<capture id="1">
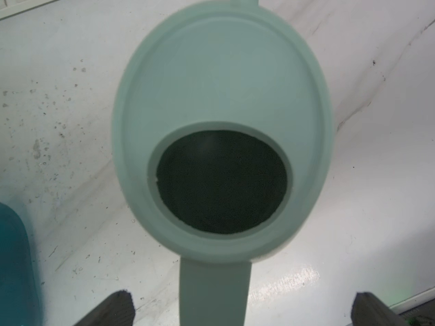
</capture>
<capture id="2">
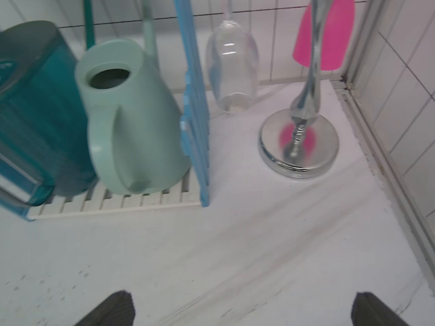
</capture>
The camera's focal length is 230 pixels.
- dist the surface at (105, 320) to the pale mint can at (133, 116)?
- 231 mm
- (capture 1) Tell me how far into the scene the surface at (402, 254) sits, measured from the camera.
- 210 mm
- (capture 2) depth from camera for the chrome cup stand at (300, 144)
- 392 mm
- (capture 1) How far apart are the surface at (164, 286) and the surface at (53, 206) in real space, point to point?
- 145 mm
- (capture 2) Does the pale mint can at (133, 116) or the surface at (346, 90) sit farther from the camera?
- The surface at (346, 90)
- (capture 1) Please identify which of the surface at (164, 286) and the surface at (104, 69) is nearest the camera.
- The surface at (164, 286)
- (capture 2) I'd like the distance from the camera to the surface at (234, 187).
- 389 mm
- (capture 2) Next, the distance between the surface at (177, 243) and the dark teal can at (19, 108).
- 240 mm
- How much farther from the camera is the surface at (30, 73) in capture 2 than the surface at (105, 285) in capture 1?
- 41 mm
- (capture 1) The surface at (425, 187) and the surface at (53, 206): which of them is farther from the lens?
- The surface at (53, 206)
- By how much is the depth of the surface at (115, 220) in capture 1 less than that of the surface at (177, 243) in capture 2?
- 92 mm
